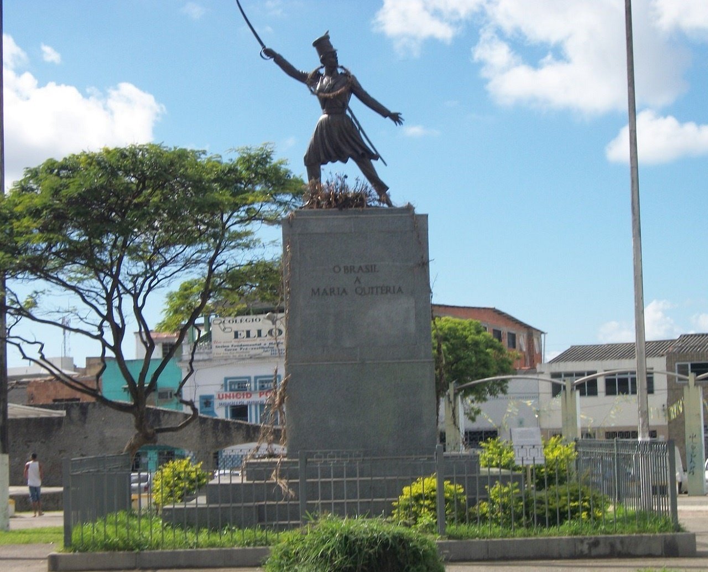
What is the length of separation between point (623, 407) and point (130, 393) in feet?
123

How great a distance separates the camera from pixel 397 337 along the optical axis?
514 inches

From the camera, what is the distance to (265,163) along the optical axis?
2234cm

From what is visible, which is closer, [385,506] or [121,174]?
[385,506]

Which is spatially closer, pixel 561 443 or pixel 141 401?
pixel 561 443

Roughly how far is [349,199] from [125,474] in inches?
179

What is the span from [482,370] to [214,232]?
98.8 ft

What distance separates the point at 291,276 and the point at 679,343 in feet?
154

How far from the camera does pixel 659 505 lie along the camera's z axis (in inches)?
459

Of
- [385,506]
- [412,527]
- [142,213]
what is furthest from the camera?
[142,213]

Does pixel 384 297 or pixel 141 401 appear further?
pixel 141 401

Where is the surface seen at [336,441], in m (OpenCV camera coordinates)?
(-0.23, 1.96, 12.84)

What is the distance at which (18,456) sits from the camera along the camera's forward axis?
136ft

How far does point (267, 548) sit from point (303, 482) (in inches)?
31.5

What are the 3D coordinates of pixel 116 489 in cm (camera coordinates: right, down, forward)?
(-279, 239, 1193)

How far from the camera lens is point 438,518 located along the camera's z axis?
11.1 meters

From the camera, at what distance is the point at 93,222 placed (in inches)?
819

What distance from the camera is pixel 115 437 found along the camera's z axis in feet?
143

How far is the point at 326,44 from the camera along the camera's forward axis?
561 inches

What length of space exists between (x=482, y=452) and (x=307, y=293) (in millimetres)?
3076

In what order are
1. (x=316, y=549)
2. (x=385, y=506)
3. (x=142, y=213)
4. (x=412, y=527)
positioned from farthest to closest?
(x=142, y=213) > (x=385, y=506) > (x=412, y=527) > (x=316, y=549)

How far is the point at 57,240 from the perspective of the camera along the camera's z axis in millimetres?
20750

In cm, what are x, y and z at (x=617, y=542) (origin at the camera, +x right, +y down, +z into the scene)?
(289, 281, 1115)
